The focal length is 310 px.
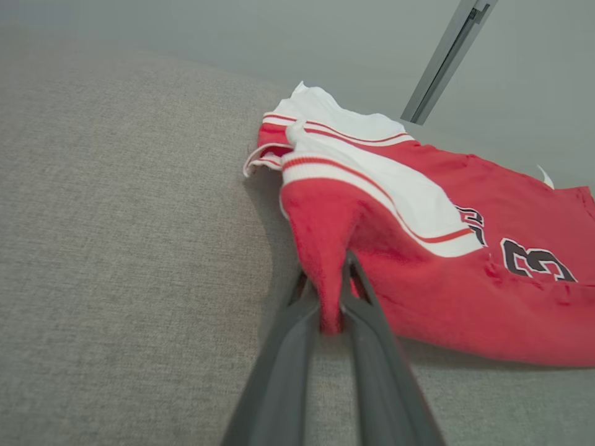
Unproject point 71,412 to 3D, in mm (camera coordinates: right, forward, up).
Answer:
(-89, 129, -75)

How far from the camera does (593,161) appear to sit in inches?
27.76

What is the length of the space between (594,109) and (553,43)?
22.1 cm

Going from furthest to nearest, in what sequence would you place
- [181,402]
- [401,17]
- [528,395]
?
[401,17]
[528,395]
[181,402]

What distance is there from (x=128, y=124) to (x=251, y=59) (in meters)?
0.417

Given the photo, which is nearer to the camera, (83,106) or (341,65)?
(83,106)

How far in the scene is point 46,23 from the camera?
54.3 centimetres

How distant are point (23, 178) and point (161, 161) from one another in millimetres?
76

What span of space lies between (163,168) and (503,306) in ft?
0.759

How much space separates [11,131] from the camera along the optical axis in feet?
0.716

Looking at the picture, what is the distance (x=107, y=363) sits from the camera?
141 millimetres

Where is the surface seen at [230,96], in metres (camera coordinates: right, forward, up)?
(-0.067, 0.314, 0.126)

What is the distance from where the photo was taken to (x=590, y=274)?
0.795 feet

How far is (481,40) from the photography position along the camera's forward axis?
543 mm

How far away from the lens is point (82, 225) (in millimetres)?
180

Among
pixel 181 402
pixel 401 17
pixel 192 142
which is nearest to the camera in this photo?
pixel 181 402

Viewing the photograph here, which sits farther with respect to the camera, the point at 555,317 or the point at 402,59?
the point at 402,59

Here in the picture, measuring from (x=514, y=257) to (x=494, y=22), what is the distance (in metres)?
0.531

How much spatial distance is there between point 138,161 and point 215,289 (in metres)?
0.112

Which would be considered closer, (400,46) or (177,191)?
(177,191)

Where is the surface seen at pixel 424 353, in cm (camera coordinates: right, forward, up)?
(7.3, 17.2, -7.6)

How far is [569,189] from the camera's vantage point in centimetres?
35.7

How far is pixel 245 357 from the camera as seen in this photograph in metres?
0.153
